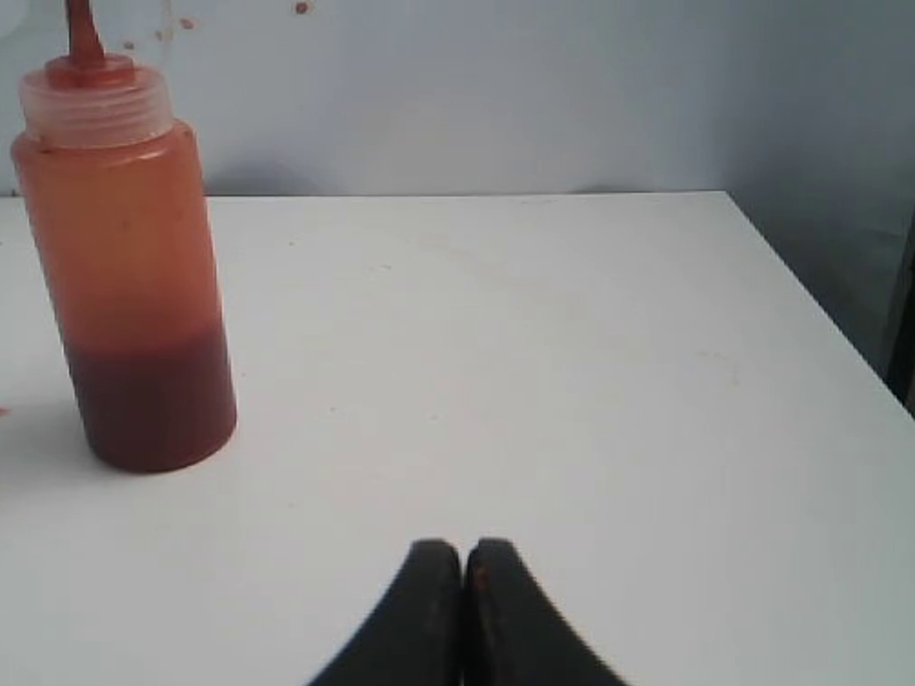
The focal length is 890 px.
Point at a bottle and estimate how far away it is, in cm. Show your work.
Location: (133, 273)
Edges: (38, 257), (207, 212)
Size in pixels = √((207 − 38)² + (257 − 212)²) = 175 px
Physical size ≈ 6.9 cm
Depth = focal length × physical size ÷ size in pixels = 890 × 6.9 ÷ 175 = 35.1 cm
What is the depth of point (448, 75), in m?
0.665
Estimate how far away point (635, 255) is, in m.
0.620
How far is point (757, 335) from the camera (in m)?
0.527
